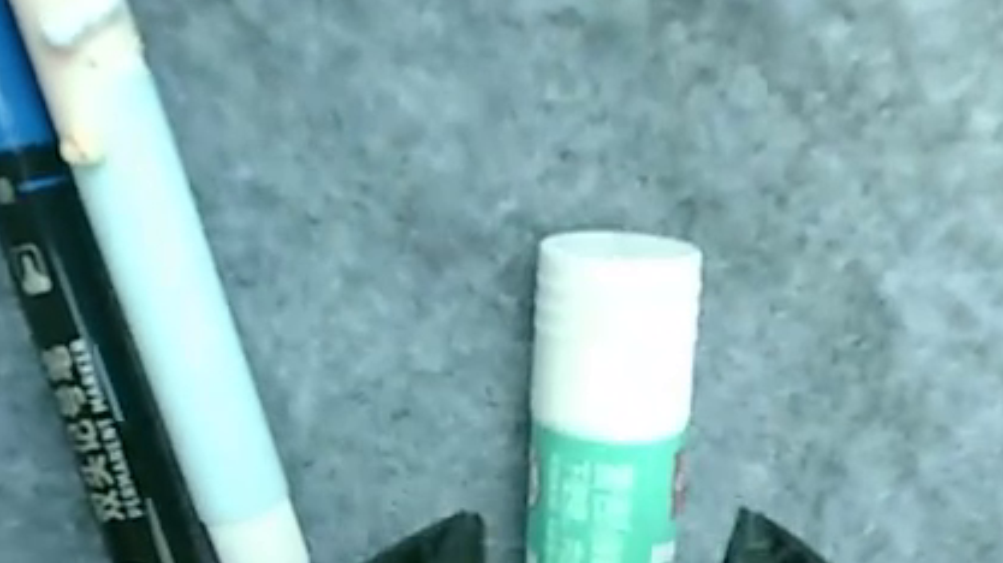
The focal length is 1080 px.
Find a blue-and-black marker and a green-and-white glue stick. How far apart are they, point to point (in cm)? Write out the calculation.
Blue-and-black marker: at (68, 369), depth ~ 13.4 cm
Green-and-white glue stick: at (609, 537), depth ~ 13.3 cm
Difference in the image plane ~ 7.0 cm
Depth difference = 13.4 - 13.3 = 0.1 cm
Total distance = sqrt(difference in the image plane**2 + depth difference**2) = sqrt(7.0**2 + 0.1**2) = 7.0 cm
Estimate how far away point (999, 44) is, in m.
0.134
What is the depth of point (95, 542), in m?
0.152
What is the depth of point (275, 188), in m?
0.138
